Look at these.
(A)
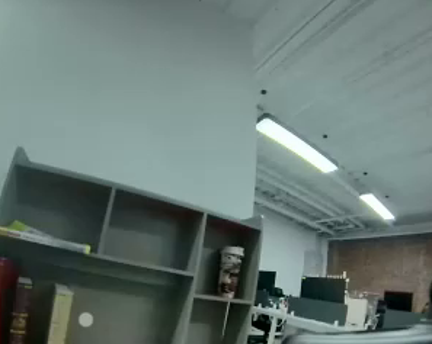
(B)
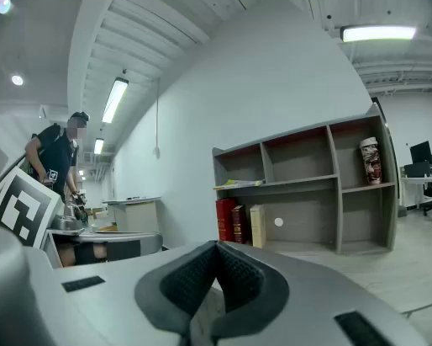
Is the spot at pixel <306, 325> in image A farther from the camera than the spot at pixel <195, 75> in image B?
Yes.
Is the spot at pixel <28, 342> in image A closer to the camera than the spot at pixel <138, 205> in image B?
Yes.
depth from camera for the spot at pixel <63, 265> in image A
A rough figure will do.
51 centimetres.
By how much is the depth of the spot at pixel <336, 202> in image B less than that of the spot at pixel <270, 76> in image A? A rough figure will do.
179 centimetres.
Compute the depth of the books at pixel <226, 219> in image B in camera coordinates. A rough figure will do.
66 centimetres.
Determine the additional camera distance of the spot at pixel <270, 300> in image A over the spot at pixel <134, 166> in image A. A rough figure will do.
252 centimetres.
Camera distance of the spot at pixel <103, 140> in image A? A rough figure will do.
76 centimetres.
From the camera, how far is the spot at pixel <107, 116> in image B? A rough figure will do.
165 centimetres.
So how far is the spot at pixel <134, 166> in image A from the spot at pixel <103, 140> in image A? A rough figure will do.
15 centimetres.
